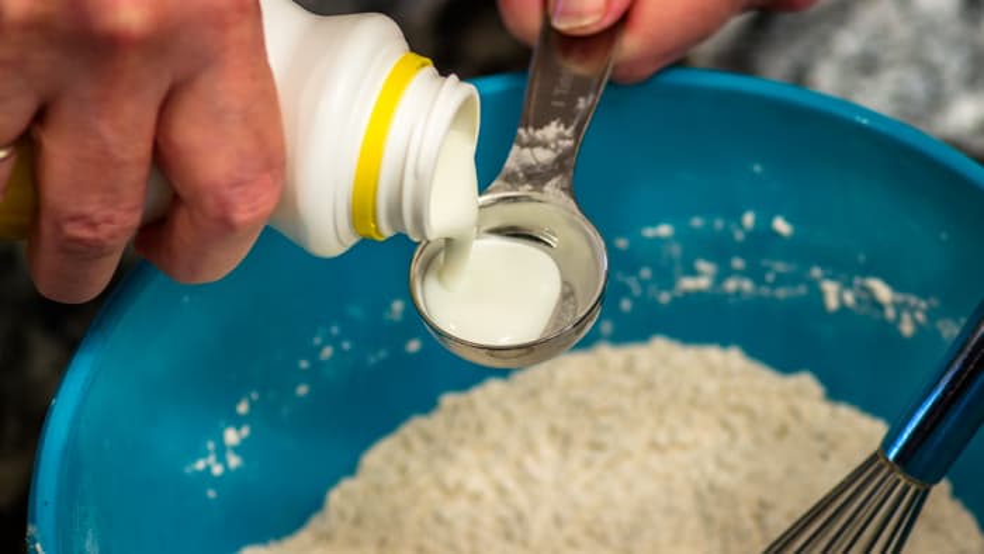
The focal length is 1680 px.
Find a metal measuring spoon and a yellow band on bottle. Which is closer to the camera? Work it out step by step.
Metal measuring spoon: pixel (543, 198), depth ≈ 37.8 cm
Yellow band on bottle: pixel (378, 144), depth ≈ 31.5 cm
Comparison: 31.5 < 37.8
Answer: yellow band on bottle
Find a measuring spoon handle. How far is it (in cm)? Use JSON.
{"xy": [557, 108], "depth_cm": 38.3}
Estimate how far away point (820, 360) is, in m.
0.45
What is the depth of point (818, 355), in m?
0.45
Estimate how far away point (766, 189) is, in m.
0.43
